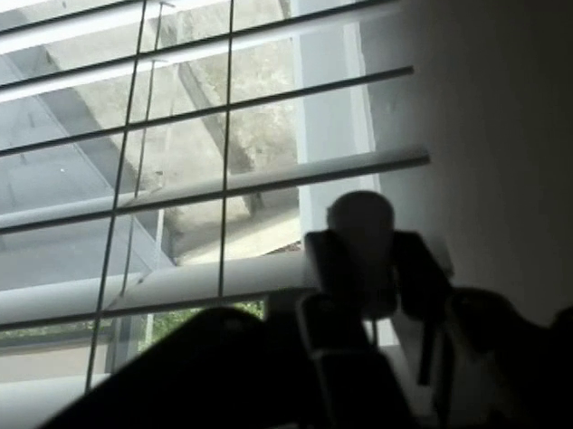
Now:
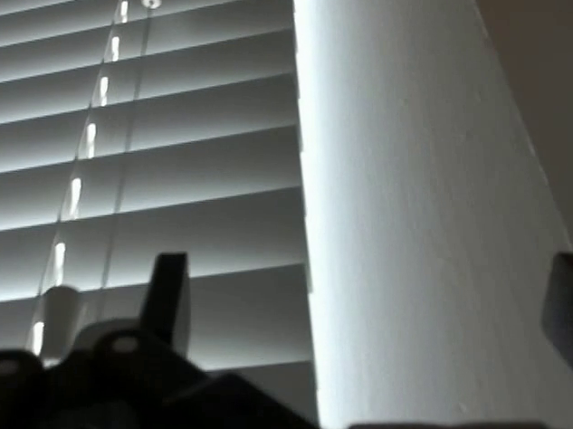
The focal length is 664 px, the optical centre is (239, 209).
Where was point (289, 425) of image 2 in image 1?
on the gripper
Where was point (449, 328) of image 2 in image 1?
out of view
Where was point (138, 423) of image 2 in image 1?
on the gripper
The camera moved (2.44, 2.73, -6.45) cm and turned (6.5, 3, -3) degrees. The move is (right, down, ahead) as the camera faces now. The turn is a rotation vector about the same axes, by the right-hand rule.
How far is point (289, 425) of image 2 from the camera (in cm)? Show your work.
Same point in image 1: it moves with the camera, so can't triangulate
Depth ≈ 8.8 cm
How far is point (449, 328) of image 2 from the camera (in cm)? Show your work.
Same point in image 1: out of view, so can't triangulate
Depth ≈ 28.6 cm
